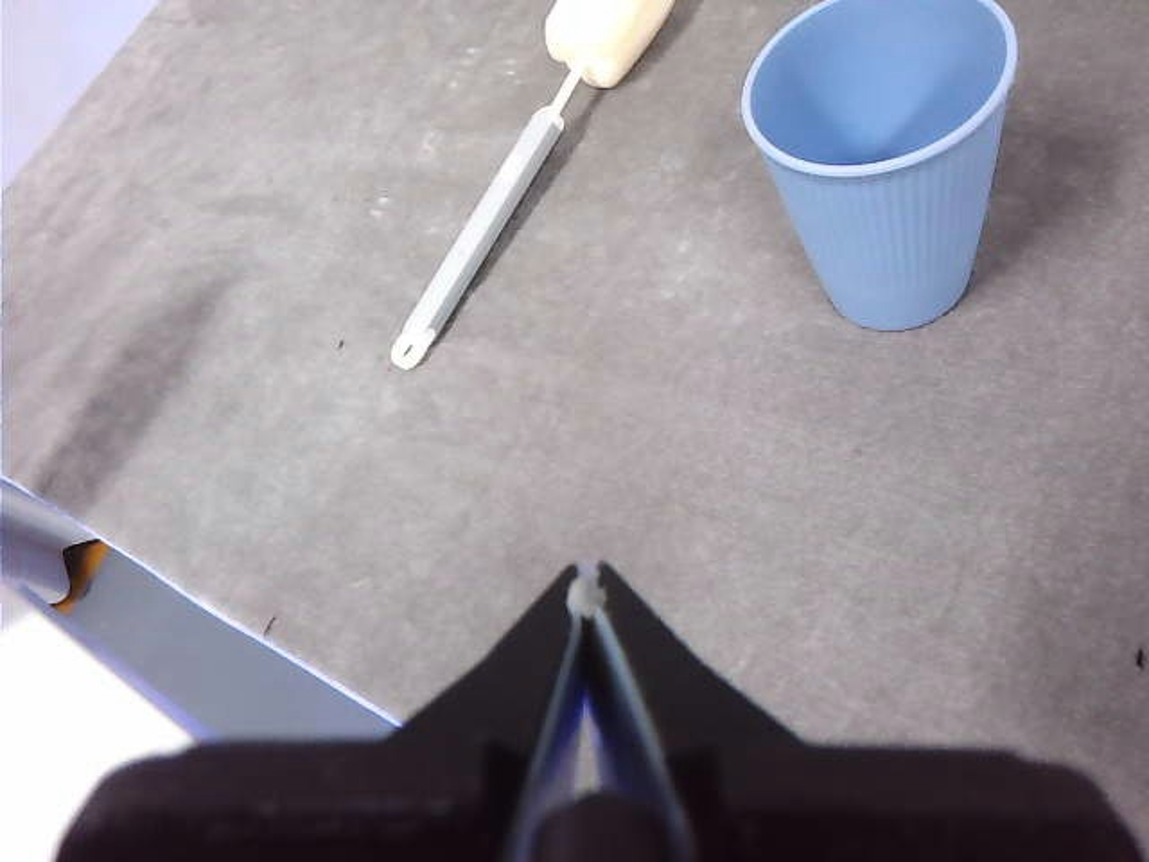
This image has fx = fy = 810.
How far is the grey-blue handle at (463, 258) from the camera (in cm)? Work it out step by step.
Physical size ≈ 16.9 cm
Endpoints: (399, 364), (555, 109)
Apparent size = √((555 − 399)² + (364 − 109)²) = 299 px
Distance from the camera = focal length × physical size / apparent size = 810 × 16.9 / 299 = 45.8 cm
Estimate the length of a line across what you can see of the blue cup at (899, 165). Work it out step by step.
Physical size ≈ 7.0 cm
Endpoints: (767, 165), (993, 165)
Apparent size = 993 − 767 = 226 px
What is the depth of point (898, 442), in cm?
31.2
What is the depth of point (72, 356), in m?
0.56
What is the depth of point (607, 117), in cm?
46.3
